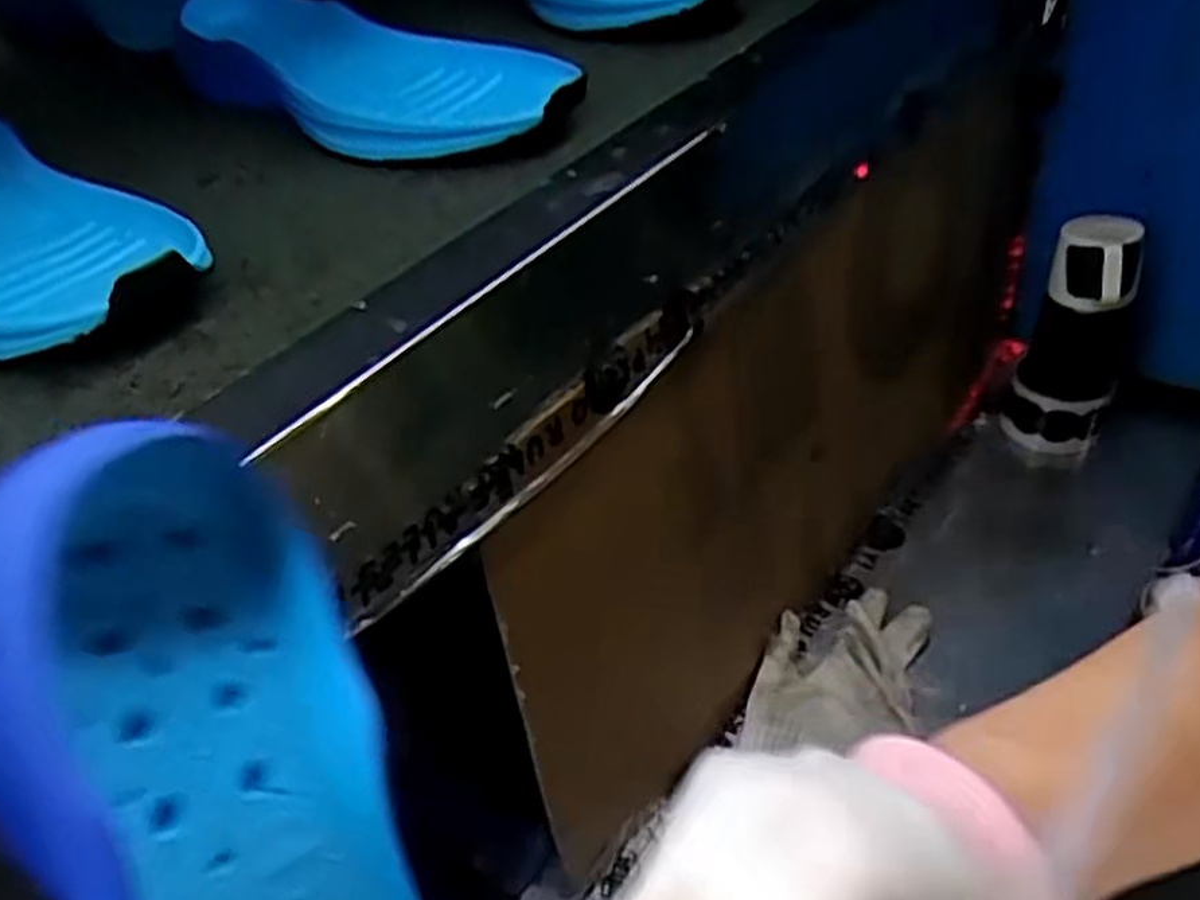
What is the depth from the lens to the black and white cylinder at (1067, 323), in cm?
83.5
